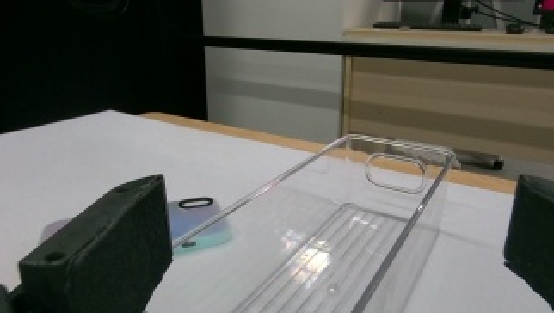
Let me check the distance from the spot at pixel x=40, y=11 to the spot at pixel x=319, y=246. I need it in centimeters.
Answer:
The distance is about 135.0cm.
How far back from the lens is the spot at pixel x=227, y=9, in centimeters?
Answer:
Approximately 167.0cm.
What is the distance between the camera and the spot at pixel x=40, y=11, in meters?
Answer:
Looks like 1.256m.
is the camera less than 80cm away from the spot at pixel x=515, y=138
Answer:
No.
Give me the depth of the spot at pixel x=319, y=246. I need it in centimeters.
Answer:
The depth is 30.1cm.
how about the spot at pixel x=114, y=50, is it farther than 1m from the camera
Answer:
Yes.
